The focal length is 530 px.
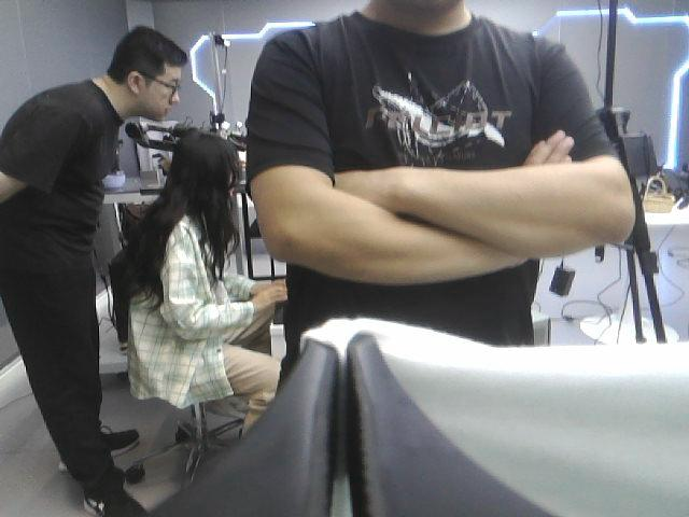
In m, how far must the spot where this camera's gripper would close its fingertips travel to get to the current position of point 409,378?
0.02

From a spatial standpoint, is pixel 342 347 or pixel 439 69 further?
pixel 439 69

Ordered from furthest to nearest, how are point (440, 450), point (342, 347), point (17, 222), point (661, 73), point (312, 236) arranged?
point (661, 73)
point (17, 222)
point (312, 236)
point (342, 347)
point (440, 450)

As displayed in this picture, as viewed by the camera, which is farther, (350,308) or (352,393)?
(350,308)

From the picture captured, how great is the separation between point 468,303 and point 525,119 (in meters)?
0.21

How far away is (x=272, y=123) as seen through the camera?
1.808ft

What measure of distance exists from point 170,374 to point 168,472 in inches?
24.49

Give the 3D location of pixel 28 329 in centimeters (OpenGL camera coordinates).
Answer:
(-75.4, -23.5, -130.2)

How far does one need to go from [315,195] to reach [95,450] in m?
1.37

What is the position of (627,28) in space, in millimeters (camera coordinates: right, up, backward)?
(1745, 1240, -3273)

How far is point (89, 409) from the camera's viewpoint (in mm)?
1463

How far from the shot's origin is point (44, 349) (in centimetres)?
133.1

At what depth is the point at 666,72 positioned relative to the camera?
3240 millimetres

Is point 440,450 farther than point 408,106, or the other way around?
point 408,106

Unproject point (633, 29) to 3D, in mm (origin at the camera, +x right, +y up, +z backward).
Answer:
(1781, 1231, -3268)

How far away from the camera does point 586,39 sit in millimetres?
3152

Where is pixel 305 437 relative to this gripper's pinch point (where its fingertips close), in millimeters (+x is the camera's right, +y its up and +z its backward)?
(-7, 2, 44)

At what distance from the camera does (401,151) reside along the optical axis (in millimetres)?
577

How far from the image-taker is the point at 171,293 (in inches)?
49.09

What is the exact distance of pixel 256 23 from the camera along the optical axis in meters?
3.58

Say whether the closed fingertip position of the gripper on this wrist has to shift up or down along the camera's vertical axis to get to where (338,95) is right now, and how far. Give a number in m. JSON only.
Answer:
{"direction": "up", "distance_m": 0.180}

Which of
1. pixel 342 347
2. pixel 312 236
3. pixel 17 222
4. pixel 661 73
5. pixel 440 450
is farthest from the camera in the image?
pixel 661 73

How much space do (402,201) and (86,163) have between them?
3.221 feet

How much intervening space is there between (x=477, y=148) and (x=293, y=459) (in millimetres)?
547

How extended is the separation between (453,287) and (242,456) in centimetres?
51.5

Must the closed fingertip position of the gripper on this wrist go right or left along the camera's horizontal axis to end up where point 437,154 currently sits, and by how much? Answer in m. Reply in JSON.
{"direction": "right", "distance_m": 0.104}

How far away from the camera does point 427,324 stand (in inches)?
22.62
